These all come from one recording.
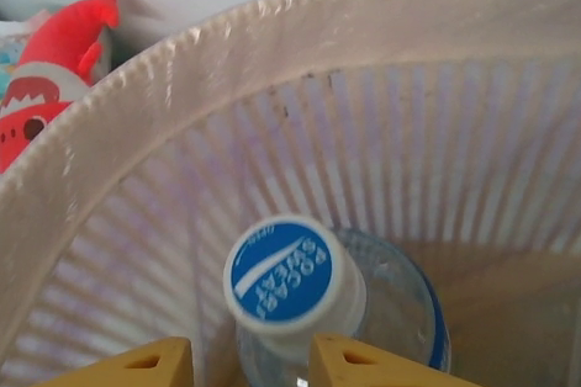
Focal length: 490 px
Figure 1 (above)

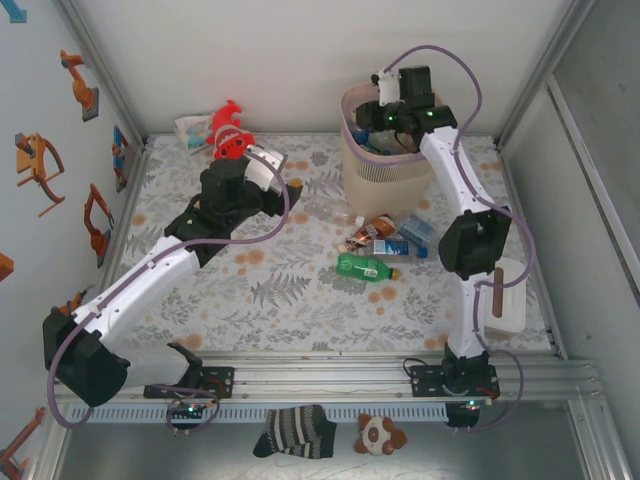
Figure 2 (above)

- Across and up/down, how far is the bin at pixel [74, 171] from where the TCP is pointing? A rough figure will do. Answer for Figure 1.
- Translate 35 millimetres to the left and 31 millimetres up.
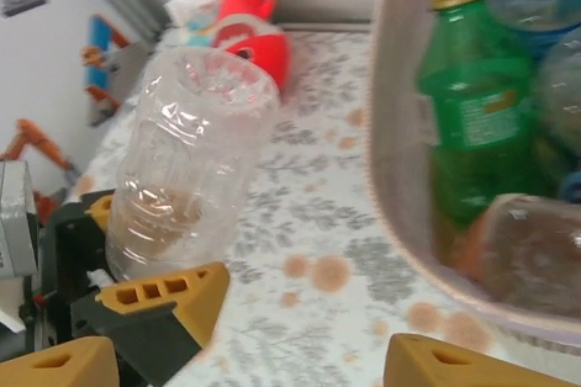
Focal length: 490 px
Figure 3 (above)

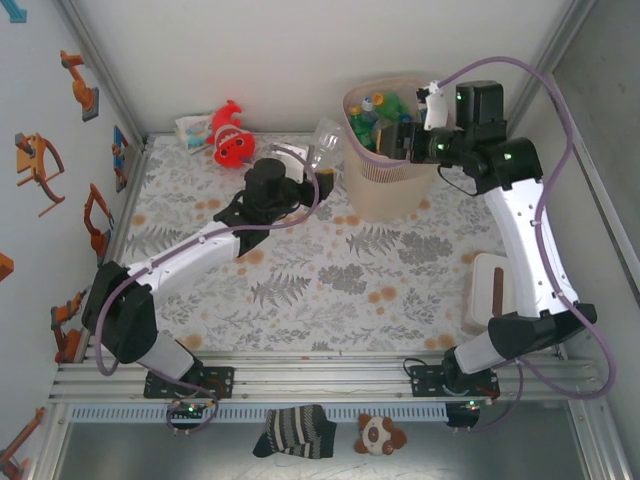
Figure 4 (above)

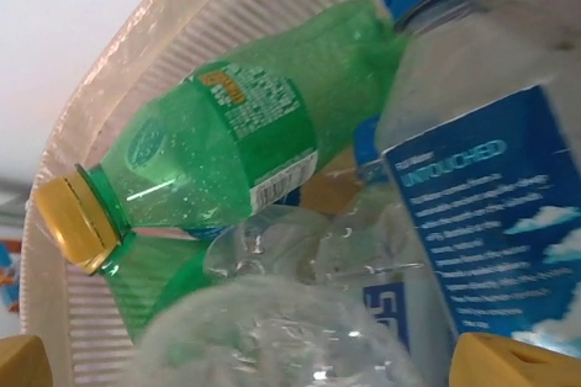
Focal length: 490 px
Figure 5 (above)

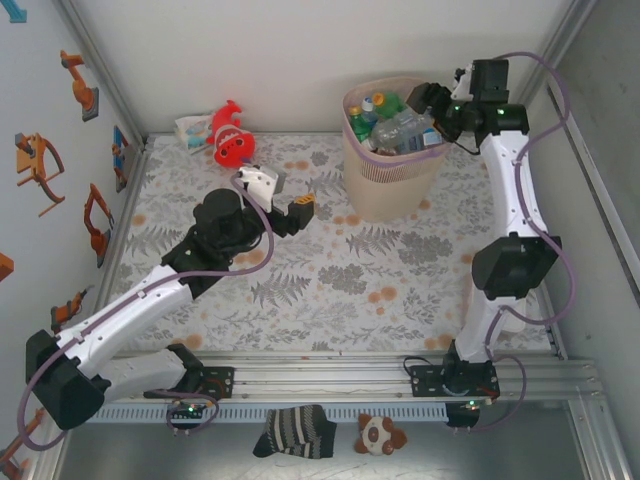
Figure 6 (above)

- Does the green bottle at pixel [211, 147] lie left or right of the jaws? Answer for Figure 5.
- Pretty sure it's left.
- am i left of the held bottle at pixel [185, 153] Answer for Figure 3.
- No.
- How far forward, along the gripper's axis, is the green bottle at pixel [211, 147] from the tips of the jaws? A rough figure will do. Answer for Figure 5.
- 83 millimetres forward.
